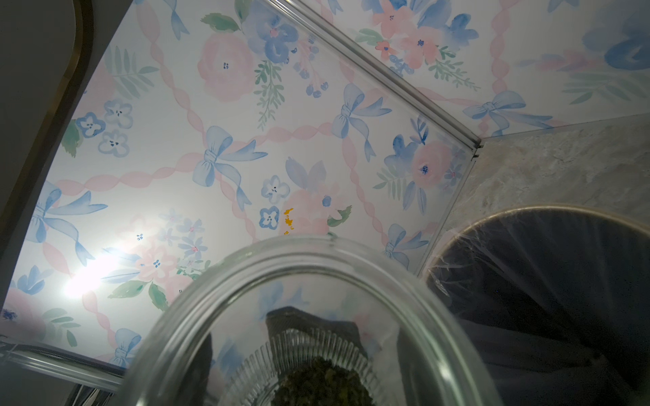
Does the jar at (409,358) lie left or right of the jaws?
The jar at (409,358)? right.
